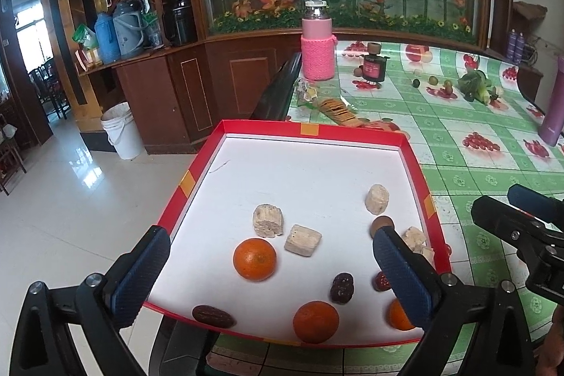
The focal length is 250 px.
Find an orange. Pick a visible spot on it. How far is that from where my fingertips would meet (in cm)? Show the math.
Where the fingertips would meet: at (271, 219), depth: about 13.1 cm
Orange: at (255, 255), depth: about 17.5 cm
Forward = object depth - fingertip depth = 17.5 - 13.1 = 4.4 cm
Right of the fingertips: about -1.2 cm
Down from the fingertips: about 4.1 cm
Distance = sqrt(forward^2 + right^2 + down^2) = sqrt(4.4^2 + (-1.2)^2 + 4.1^2) = 6.1 cm
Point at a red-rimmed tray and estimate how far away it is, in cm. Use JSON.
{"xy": [317, 171], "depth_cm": 28.9}
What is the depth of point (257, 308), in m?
0.167
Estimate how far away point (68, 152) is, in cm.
188.1
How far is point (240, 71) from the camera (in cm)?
139.7
